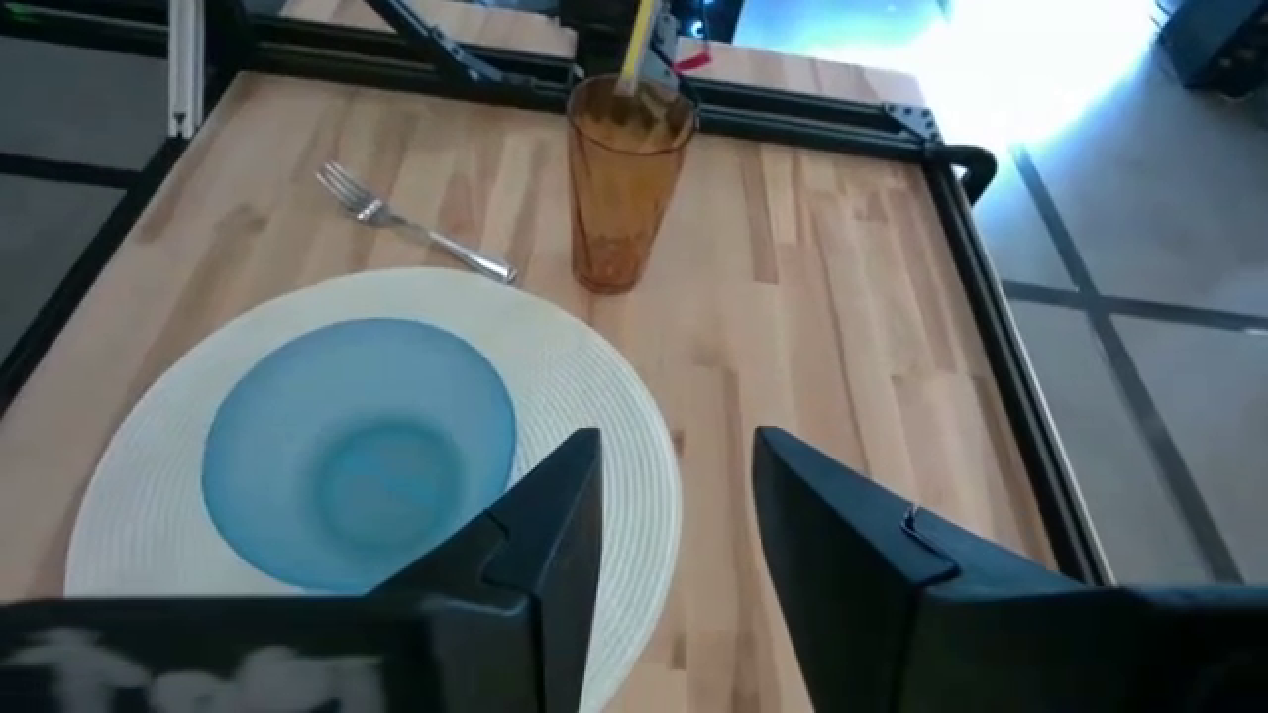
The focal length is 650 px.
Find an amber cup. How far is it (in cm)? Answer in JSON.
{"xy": [631, 129], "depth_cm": 46.2}
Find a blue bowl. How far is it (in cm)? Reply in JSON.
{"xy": [359, 456], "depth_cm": 43.3}
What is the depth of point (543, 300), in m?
0.53
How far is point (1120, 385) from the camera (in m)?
1.70
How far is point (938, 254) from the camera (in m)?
0.63
